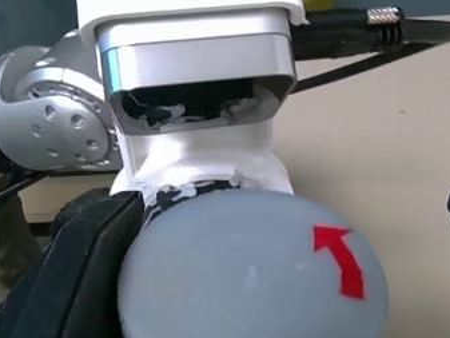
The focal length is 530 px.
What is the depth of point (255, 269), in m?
0.09
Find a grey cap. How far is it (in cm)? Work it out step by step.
Location: (253, 294)
Opposite edges: (118, 283), (382, 328)
Apparent span = √((382 - 118)² + (328 - 283)²) = 268 px
True span ≈ 4.7 cm
Distance = focal length × true span / apparent span = 530 × 4.7 / 268 = 9.3 cm
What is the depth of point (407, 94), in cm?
47.7
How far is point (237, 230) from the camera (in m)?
0.10
